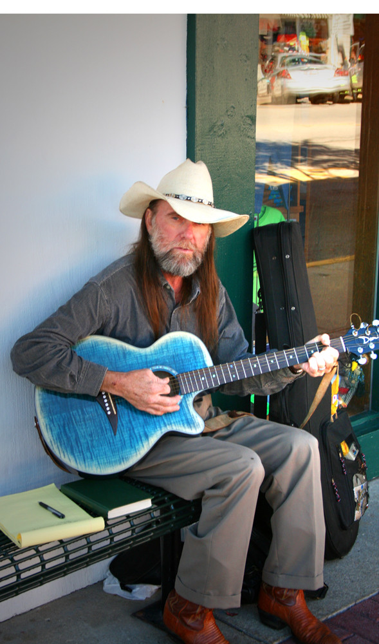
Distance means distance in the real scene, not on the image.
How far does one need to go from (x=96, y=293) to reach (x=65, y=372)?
326 millimetres

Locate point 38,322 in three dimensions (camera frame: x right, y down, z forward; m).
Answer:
(-0.57, 0.00, 2.38)

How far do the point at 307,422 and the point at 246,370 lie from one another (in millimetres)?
539

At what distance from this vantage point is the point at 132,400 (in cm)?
217

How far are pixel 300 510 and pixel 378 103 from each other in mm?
2659

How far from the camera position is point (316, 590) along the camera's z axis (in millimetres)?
2449

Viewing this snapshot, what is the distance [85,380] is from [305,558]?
1006mm

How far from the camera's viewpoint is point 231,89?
2797 mm

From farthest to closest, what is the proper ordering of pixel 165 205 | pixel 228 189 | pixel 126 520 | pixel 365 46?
1. pixel 365 46
2. pixel 228 189
3. pixel 165 205
4. pixel 126 520

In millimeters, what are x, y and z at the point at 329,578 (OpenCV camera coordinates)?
(583, 1066, 2607)

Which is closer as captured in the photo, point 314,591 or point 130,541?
point 130,541

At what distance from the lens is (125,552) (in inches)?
101

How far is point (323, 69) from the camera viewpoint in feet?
11.8

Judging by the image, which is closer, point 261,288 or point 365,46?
point 261,288

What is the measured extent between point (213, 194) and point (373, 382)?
5.66 ft

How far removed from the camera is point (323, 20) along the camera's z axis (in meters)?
3.51

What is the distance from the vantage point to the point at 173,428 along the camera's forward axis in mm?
2229

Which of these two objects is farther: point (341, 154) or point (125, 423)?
point (341, 154)

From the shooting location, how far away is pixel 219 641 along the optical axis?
2.09 m

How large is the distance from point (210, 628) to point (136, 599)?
468mm

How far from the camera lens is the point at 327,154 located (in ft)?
12.3

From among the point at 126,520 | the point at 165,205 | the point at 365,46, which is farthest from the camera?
the point at 365,46

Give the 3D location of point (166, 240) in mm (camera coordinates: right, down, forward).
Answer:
(-89, -314, 2420)
